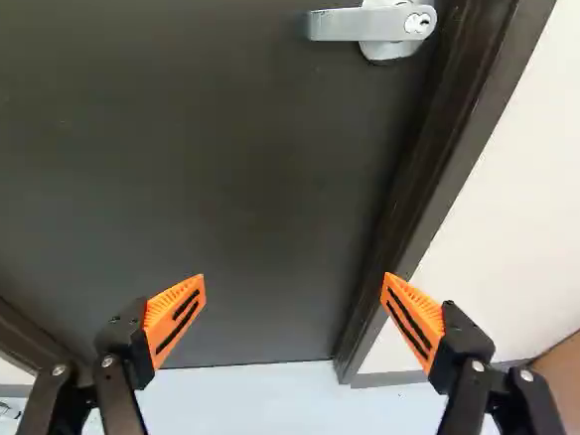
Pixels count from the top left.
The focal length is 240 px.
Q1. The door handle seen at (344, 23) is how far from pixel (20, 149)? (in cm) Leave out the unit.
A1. 48.0

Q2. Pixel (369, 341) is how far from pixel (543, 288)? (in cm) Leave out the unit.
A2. 40.8

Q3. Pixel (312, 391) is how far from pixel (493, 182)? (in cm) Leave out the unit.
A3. 83.9

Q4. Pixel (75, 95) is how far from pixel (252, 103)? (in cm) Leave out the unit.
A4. 23.3

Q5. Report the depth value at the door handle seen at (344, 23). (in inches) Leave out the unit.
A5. 9.1

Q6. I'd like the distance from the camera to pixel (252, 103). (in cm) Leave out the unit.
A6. 33.1

